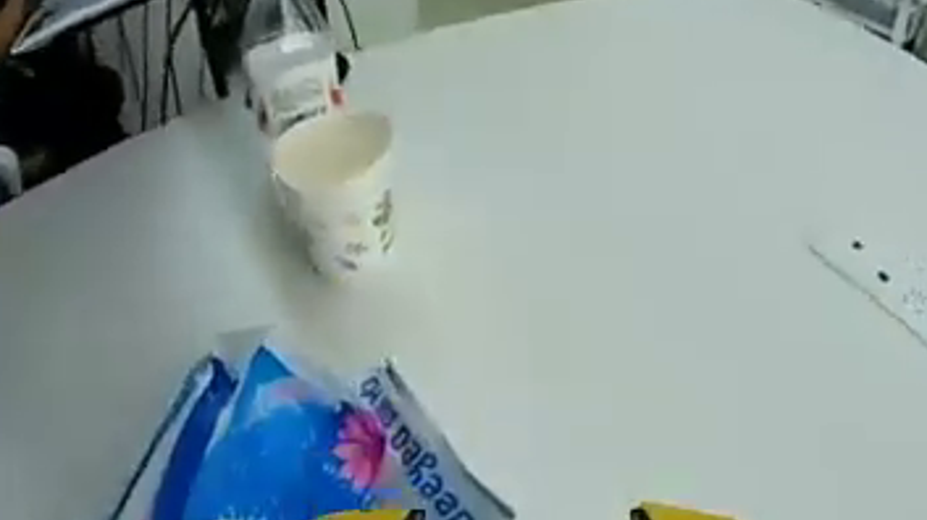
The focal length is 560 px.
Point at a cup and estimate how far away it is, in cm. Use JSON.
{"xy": [332, 161], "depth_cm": 28.5}
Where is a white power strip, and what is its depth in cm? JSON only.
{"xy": [925, 300], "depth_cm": 32.0}
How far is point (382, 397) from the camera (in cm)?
24.4
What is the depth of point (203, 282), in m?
0.32
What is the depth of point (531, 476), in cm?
24.0
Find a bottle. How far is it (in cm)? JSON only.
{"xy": [290, 69], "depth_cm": 28.4}
